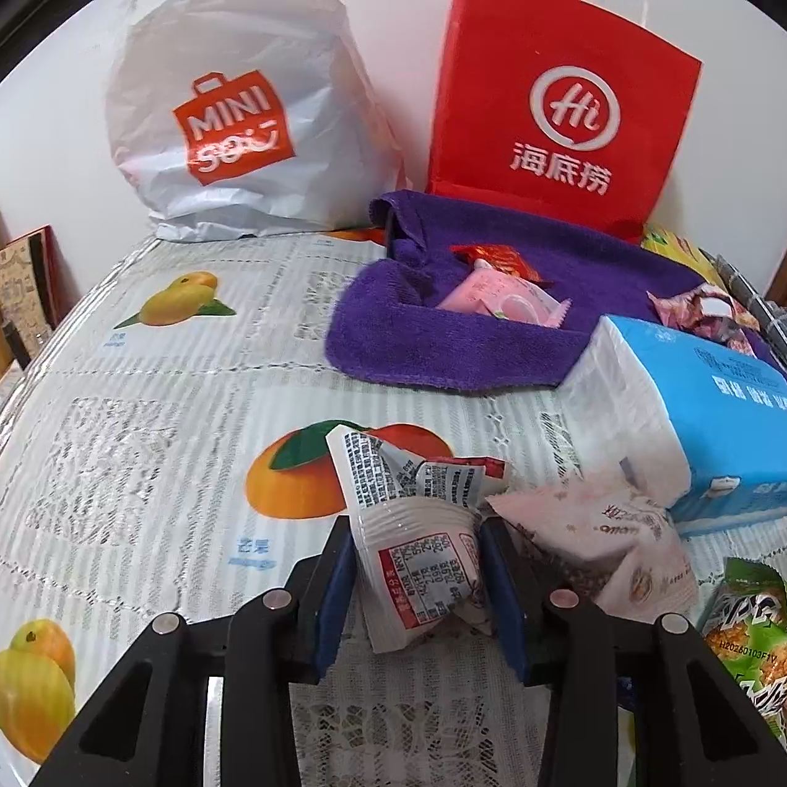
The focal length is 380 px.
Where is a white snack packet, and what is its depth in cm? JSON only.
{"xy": [410, 507], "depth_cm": 10.1}
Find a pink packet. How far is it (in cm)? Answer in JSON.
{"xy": [488, 291], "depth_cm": 19.1}
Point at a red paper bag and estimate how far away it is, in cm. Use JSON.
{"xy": [526, 135], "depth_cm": 24.6}
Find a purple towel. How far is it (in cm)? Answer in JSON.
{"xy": [389, 334], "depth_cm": 16.0}
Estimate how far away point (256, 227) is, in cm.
27.7
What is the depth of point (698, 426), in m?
0.104
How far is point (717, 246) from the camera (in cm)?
41.5
